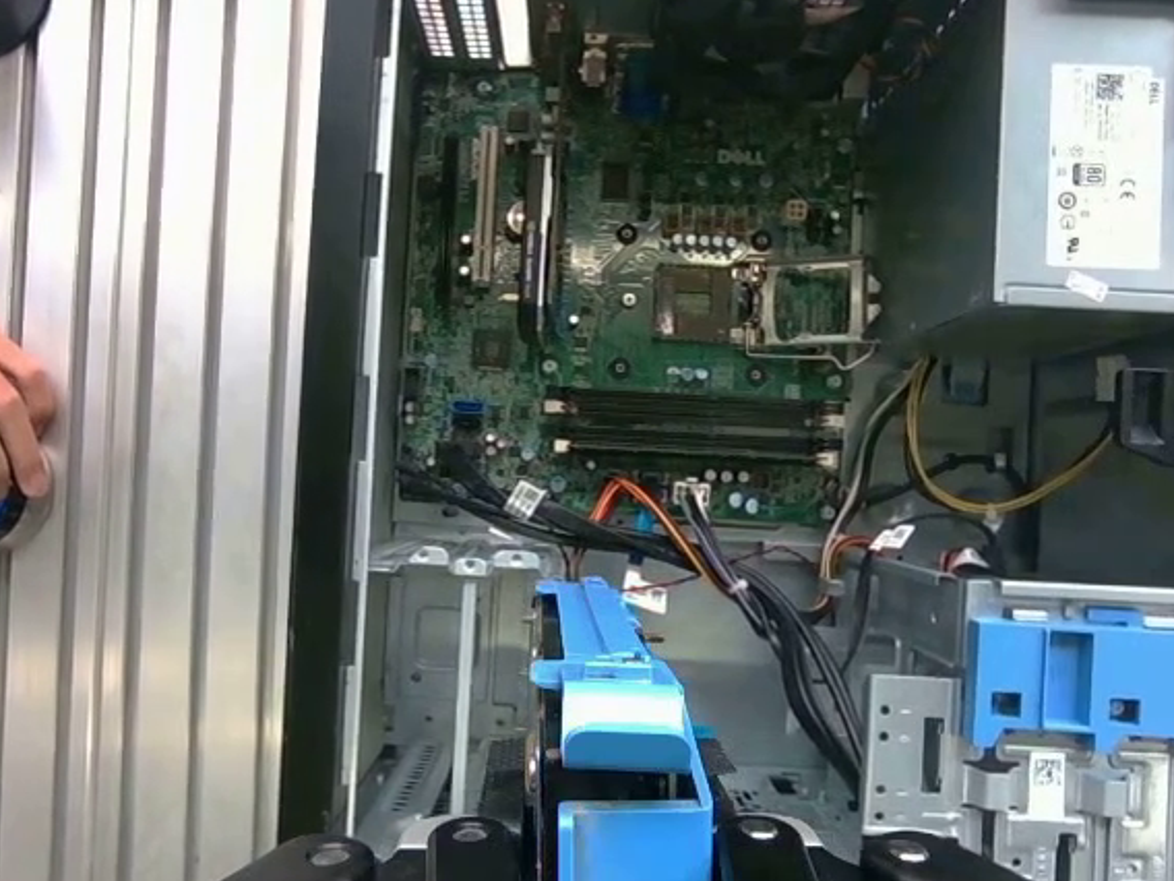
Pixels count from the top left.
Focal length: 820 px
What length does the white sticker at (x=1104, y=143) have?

Maybe 7.7 centimetres.

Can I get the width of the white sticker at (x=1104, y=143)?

Something like 4.3 centimetres.

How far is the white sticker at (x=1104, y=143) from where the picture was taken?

I'd say 30.9 centimetres.

